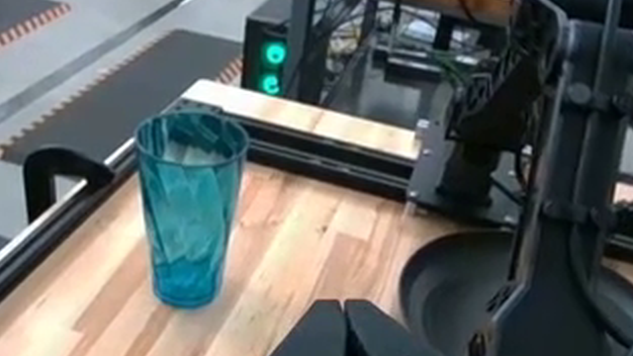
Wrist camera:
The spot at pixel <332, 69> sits 256 cm from the camera.
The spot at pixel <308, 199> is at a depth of 77 cm.
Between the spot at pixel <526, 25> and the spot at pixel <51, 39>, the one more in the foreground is the spot at pixel <526, 25>.
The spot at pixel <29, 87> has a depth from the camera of 283 cm.
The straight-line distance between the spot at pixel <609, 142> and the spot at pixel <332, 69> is 223 cm.
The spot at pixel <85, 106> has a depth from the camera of 275 cm.
